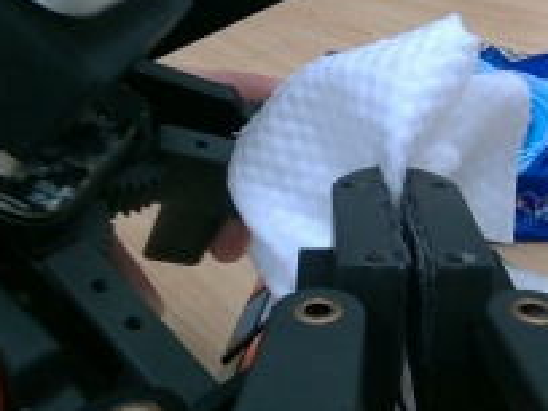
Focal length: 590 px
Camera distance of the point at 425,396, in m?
0.09
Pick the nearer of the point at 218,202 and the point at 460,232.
point at 460,232
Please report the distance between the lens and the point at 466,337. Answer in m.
0.09
